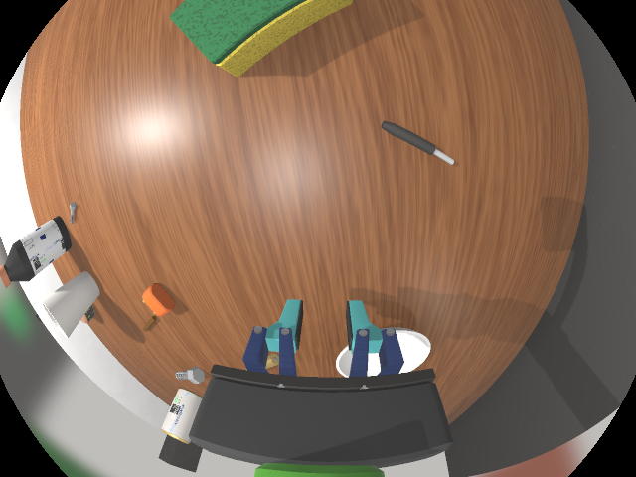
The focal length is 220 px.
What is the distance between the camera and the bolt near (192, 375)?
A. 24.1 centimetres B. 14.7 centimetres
A. 24.1 centimetres

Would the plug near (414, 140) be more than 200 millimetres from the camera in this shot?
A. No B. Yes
A. No

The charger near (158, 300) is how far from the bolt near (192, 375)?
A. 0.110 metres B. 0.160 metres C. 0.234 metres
B. 0.160 metres

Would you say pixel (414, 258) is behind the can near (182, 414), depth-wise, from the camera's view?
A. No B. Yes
A. No

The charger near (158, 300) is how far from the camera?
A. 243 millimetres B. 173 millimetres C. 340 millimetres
B. 173 millimetres

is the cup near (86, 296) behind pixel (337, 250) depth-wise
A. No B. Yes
B. Yes

